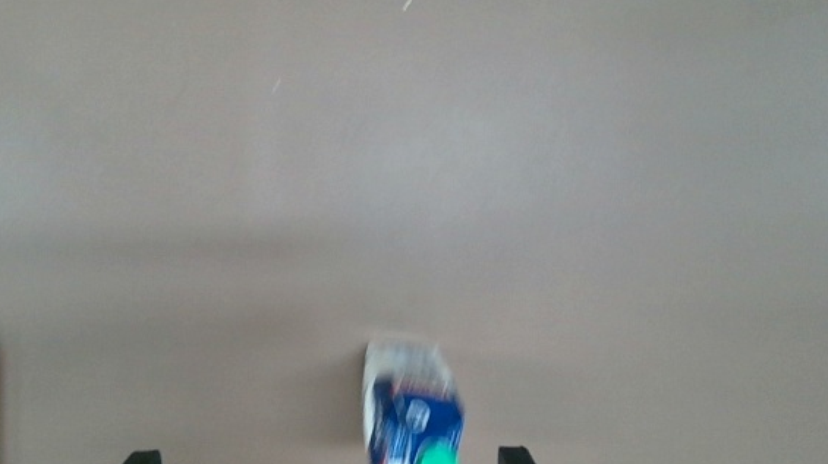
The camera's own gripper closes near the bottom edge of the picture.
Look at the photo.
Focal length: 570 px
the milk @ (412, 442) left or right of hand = Right.
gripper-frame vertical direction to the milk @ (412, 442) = Down.
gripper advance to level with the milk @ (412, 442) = 0.245 metres.
